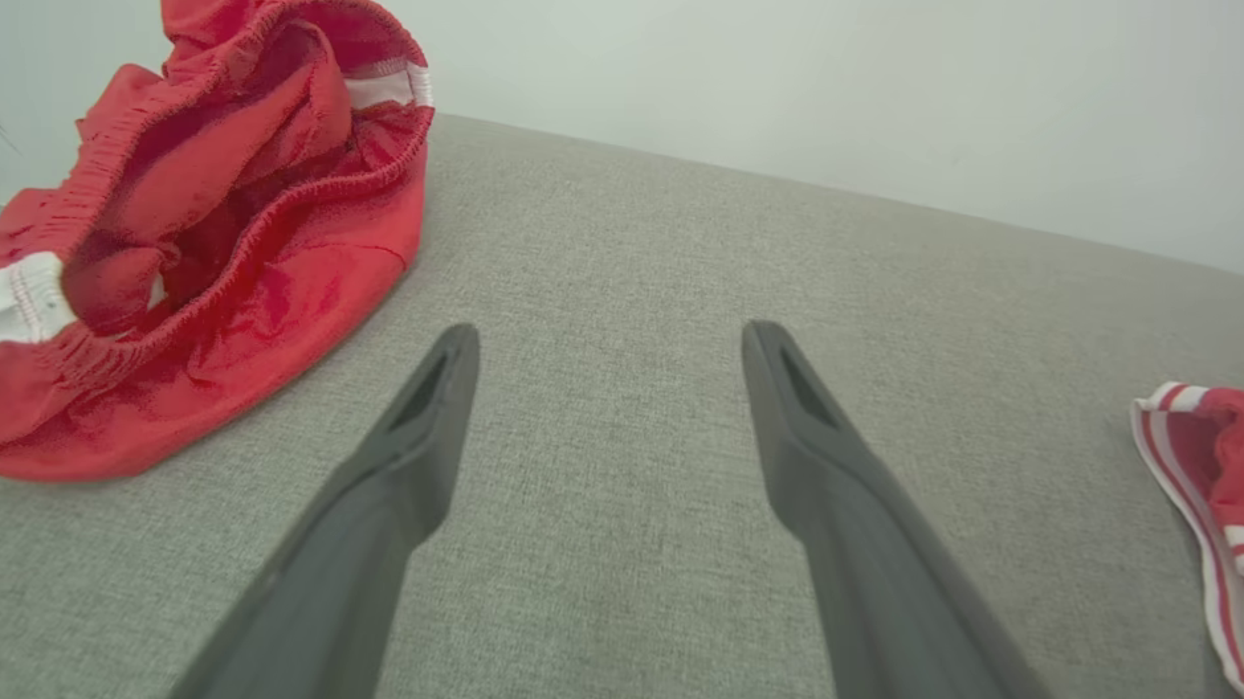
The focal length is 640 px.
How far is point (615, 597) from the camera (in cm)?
18.3
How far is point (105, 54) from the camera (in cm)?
64.1
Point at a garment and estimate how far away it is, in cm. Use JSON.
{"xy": [163, 281], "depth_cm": 22.3}
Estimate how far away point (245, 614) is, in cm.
6.1
